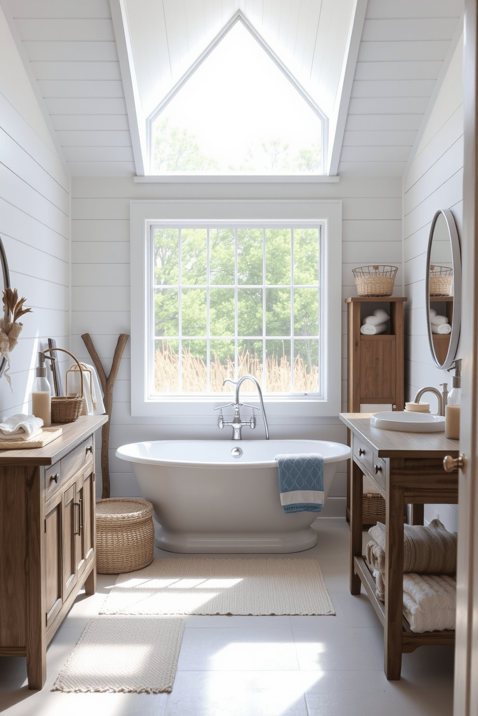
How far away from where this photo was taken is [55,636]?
263 cm

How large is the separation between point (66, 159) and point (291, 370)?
2.18 metres

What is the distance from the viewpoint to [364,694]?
220 cm

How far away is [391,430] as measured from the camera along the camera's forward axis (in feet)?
8.60

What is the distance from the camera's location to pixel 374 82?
364cm

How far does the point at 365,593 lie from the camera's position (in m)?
3.11

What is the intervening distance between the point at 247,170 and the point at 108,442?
2.22 metres

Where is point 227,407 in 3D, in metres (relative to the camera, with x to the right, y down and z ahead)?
(-0.09, 0.36, 4.40)

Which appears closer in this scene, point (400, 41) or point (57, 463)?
point (57, 463)

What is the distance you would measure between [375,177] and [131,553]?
3.04 meters

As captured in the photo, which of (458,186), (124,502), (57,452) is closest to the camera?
(57,452)

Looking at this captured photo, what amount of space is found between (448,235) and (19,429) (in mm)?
2347

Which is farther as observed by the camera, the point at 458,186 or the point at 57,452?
the point at 458,186

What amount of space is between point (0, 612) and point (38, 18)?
9.56ft

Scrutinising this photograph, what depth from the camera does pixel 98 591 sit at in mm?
3154

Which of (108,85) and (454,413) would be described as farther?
(108,85)

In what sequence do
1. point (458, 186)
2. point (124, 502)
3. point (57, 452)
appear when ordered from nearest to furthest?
point (57, 452) < point (458, 186) < point (124, 502)

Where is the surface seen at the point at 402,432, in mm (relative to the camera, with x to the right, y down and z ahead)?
(692, 316, 2572)

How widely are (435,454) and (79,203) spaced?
3.22 meters

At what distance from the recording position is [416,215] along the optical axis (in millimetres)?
4055

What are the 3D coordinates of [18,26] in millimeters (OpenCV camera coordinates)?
(-1179, -1777, 3244)

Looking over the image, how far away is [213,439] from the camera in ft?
14.4

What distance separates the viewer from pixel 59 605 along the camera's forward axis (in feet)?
8.06
